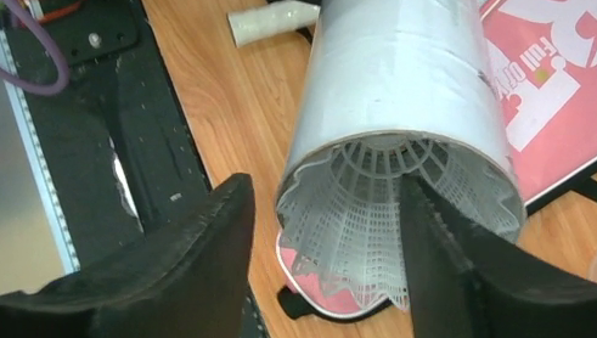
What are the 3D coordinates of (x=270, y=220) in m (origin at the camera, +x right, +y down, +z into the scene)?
(-0.022, 0.043, 0.451)

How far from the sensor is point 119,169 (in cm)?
44.9

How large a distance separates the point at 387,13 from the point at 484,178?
0.201 ft

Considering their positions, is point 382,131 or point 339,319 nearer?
point 382,131

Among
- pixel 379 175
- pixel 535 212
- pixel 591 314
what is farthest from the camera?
pixel 535 212

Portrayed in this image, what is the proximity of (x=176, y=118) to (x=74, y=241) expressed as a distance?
0.129 metres

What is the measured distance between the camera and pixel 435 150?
164mm

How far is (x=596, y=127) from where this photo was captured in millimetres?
444

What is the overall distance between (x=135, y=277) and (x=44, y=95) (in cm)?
42.7

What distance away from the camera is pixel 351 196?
0.165 m

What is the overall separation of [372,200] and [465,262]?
0.084 meters

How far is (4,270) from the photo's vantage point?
43.8 cm

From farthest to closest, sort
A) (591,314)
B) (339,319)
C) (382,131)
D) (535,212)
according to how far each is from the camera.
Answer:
(535,212), (339,319), (382,131), (591,314)

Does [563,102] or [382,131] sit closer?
[382,131]

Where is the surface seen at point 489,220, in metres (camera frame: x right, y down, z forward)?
(0.054, 0.015, 0.147)

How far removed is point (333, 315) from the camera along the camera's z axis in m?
0.422

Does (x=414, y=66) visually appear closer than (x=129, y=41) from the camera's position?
Yes

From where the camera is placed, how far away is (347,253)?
161 millimetres

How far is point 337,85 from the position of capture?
14.6 centimetres

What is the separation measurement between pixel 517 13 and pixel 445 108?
1.260 feet

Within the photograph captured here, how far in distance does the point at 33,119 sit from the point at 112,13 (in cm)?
11.2

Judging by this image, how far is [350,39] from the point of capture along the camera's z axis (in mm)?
162

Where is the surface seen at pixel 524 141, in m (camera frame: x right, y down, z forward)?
(0.199, -0.024, 0.446)
